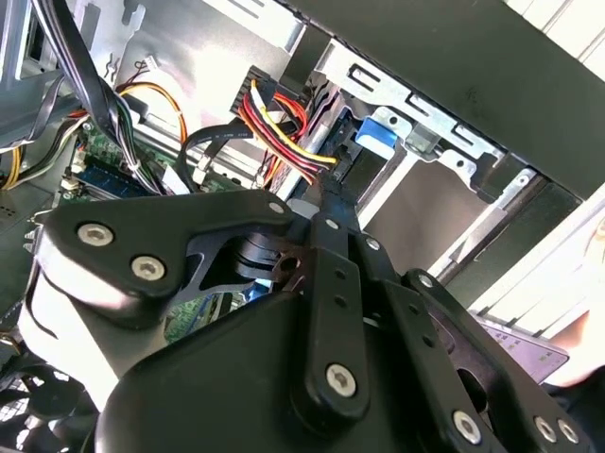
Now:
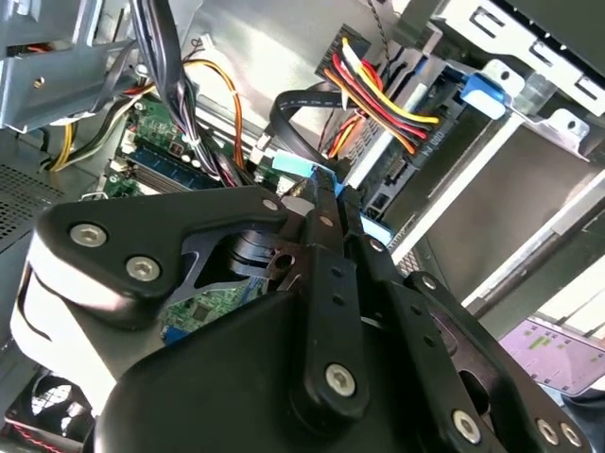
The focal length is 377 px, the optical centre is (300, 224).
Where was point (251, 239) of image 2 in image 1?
moved
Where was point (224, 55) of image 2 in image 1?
[170, 75]
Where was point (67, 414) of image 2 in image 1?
[25, 427]
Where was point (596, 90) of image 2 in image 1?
[472, 136]
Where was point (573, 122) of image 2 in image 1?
[461, 161]
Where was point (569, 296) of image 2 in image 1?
[517, 300]
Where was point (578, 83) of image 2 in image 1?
[454, 130]
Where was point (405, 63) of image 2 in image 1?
[327, 93]
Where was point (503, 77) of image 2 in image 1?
[392, 122]
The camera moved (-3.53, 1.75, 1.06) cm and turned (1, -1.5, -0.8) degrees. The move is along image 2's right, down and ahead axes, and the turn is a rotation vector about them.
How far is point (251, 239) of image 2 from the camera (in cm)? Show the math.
Match in image 1: it moved, so can't triangulate
Estimated depth: about 10.8 cm
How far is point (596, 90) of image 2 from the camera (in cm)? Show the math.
Match in image 1: (472, 136)
Lens distortion: small
With the camera's turn undone = (472, 136) rotated by (-1, 1.5, 0.8) degrees = (485, 144)
Disparity in x = 485 - 596 = -111 px
Pixels from centre = 485 - 300 = 185 px
Depth = (focal length * move right - pixels from centre * move ahead) / disparity = (377 * (-3.53) - 185 * 1.06) / (-111) = (-1330.81 - 196.1) / (-111) = -1526.91 / (-111) = 13.8 cm
